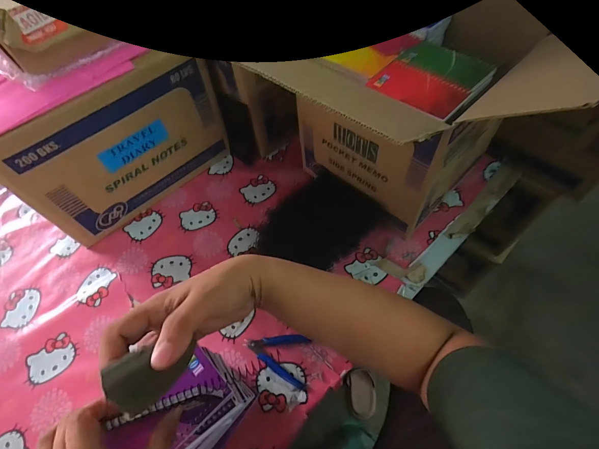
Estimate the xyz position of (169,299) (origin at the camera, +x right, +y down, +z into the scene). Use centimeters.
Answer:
(-10.7, 6.2, 25.7)

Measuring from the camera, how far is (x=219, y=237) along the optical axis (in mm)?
680

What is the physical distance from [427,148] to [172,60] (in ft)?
1.552

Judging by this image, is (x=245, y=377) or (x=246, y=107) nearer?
(x=245, y=377)

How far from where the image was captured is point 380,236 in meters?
0.634

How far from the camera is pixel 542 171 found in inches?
27.00

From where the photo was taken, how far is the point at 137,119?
58.7 centimetres

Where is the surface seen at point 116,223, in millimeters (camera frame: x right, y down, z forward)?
(-414, -2, 706)

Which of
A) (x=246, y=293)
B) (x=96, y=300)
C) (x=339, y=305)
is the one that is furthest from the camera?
(x=96, y=300)

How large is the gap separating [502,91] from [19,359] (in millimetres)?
896

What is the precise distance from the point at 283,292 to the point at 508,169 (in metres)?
0.649

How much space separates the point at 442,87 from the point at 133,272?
25.80 inches

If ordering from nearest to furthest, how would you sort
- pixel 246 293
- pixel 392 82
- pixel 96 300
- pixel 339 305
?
pixel 246 293 < pixel 339 305 < pixel 392 82 < pixel 96 300

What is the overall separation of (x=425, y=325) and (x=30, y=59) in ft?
2.083

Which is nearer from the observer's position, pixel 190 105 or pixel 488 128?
pixel 488 128

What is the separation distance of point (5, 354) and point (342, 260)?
25.41 inches

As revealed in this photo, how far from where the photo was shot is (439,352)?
11.29 inches

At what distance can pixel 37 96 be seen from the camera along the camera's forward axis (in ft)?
1.583

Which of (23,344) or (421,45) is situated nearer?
(421,45)

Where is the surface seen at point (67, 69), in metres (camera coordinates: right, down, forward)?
(-0.361, -0.241, 0.485)

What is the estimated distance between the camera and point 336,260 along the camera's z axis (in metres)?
0.627

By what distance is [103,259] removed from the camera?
2.205 ft

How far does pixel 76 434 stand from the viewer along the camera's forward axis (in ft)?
0.773
